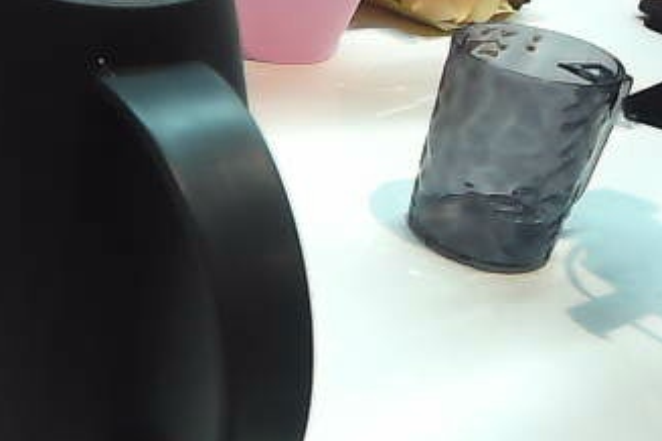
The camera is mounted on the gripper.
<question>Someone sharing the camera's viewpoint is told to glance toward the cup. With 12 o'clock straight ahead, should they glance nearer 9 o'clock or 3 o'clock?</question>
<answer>3 o'clock</answer>
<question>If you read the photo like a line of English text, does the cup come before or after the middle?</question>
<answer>after</answer>
